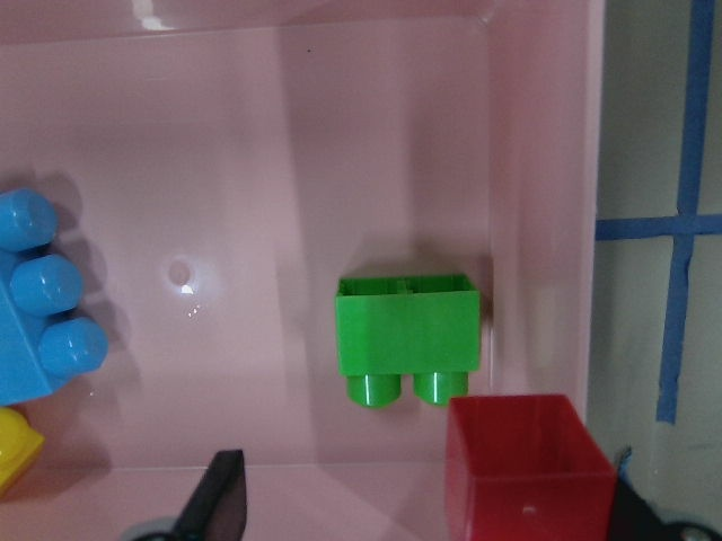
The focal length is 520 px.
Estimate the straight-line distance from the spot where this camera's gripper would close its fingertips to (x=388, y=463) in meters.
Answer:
0.130

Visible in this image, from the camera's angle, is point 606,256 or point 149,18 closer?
point 149,18

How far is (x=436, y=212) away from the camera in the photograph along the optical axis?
9.83 inches

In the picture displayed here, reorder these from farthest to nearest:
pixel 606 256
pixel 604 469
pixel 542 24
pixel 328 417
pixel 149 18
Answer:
pixel 328 417
pixel 606 256
pixel 149 18
pixel 542 24
pixel 604 469

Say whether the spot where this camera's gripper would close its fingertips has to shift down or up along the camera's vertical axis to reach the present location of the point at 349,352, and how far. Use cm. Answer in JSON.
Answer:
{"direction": "up", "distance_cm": 2.1}

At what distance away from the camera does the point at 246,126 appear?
0.797 ft

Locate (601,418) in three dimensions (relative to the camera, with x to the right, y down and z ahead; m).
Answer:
(0.125, 0.078, 0.274)

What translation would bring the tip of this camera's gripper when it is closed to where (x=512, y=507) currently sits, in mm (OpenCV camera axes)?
(24, -1, -36)

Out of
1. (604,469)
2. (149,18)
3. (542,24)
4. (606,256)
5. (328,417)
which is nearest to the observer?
(604,469)

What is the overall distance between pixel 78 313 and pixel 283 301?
10.5 cm

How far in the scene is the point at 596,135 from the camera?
0.144 m

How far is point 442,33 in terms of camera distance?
0.232 metres

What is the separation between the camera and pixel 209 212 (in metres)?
0.253

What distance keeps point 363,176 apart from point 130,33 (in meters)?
0.122

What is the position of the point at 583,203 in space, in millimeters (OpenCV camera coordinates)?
(63, -19, 149)

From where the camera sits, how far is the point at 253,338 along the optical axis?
0.877ft

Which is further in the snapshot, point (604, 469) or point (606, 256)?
point (606, 256)

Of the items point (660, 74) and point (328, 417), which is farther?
point (328, 417)

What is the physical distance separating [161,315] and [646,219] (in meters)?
0.242

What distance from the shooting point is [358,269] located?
0.844 ft

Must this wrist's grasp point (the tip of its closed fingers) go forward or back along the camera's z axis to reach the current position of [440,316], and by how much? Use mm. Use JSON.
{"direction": "forward", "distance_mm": 68}

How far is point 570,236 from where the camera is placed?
0.160 metres

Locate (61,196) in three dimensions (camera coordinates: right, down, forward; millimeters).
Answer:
(-146, -36, 253)

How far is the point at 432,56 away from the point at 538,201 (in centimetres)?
9.1

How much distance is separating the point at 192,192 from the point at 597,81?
0.182 meters

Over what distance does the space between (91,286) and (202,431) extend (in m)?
0.094

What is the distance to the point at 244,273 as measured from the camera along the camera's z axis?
10.21 inches
